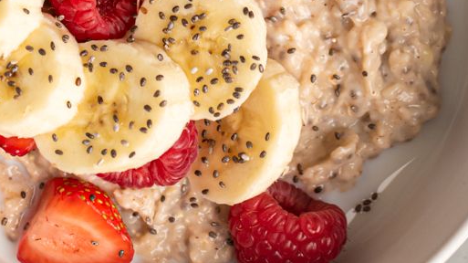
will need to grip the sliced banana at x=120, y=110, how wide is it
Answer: 36 mm.
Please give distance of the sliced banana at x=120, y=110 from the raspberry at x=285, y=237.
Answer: 52 mm.
